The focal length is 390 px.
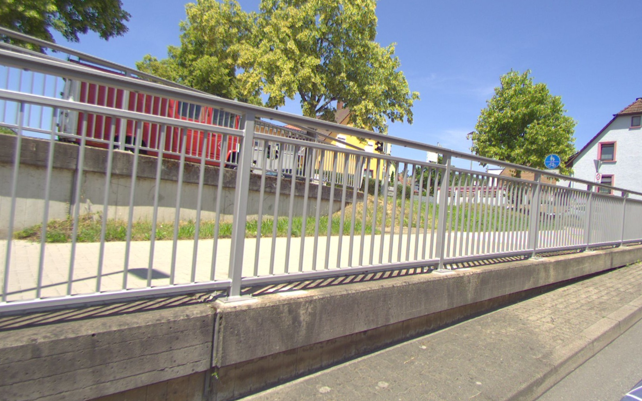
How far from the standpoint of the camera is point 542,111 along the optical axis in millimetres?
20460

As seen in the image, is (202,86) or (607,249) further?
(607,249)

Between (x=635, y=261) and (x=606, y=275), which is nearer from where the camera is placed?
(x=606, y=275)

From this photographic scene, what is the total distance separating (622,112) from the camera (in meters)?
32.7

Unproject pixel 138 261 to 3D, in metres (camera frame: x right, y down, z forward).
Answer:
(-1.94, 0.62, 4.14)

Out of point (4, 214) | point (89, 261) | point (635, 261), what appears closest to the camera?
point (89, 261)

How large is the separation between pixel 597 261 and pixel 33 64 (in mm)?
8393

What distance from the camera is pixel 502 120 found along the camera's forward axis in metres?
22.6

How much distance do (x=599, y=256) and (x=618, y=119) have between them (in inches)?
1346

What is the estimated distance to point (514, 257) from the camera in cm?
558

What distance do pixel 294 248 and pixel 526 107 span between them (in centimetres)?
1988

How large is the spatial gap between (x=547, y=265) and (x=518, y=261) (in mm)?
826

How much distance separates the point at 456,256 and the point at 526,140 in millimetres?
19014

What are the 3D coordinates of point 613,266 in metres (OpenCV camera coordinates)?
(5.93, 1.29, 7.77)

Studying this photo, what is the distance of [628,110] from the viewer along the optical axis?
107 ft

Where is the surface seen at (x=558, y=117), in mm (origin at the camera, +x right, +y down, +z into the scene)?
(12949, -4341, 20966)

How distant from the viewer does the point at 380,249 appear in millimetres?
6000

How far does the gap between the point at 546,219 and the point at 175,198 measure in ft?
19.9

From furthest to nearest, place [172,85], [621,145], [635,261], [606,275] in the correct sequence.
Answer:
1. [621,145]
2. [635,261]
3. [606,275]
4. [172,85]

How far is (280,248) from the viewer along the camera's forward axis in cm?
565

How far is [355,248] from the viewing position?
19.8 ft

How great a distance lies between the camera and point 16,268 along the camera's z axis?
3.59 m

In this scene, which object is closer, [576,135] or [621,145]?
[576,135]
